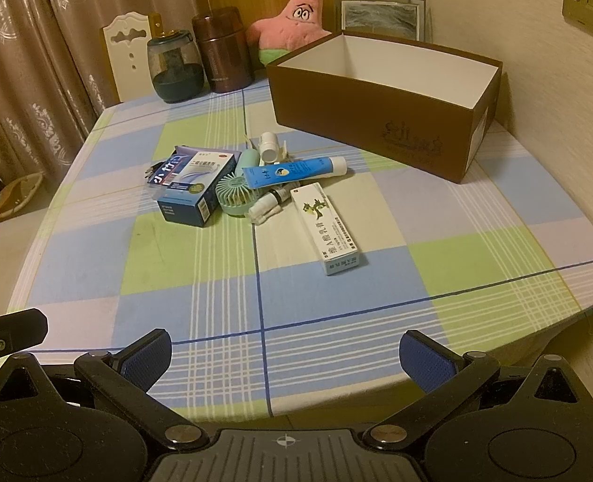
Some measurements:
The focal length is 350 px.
the depth at the surface at <31, 162>?
Answer:
roughly 1646 mm
Checking: how far is the surface at <512, 255> from my camera right now?
Answer:
roughly 360 mm
Does the surface at <358, 396> or the surface at <151, 109> sit farther from the camera?
Answer:
the surface at <151, 109>
Judging from the image, how far is the surface at <151, 109> from the surface at <490, 39>?
Answer:
roughly 752 mm
Depth ordering question: the surface at <490, 39> in front of the surface at <573, 115> relative to the camera? Answer yes or no.
Answer:
no
I want to know how far the surface at <564, 129> is from the camera.
Answer:
roughly 393 mm
Taking depth into account, what's the distance between the surface at <573, 115> and the surface at <512, 255>?
Answer:
roughly 245 mm
